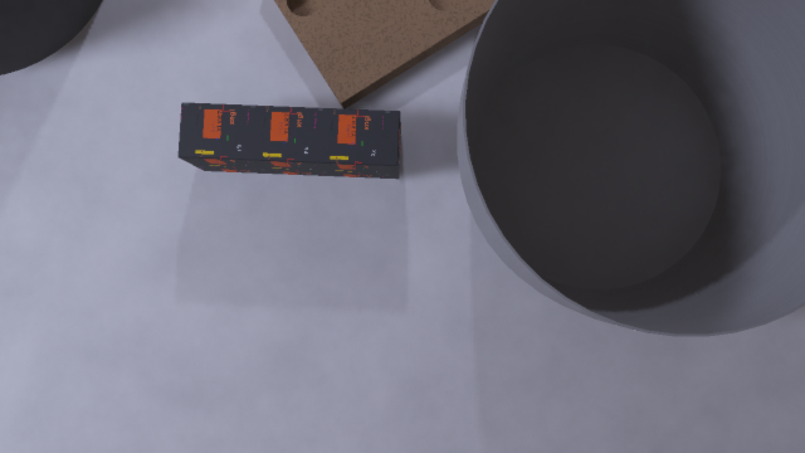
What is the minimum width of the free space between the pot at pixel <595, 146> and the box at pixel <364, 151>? ~4.5 cm
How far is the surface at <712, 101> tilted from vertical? ~16 deg
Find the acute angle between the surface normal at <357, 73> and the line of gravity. ~0 deg
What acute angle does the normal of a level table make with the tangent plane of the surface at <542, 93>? ~90 deg
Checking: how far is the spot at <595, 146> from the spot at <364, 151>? ~20.6 cm
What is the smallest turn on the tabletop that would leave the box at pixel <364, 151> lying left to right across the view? ~2 deg
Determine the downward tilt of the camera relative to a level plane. ~86 deg
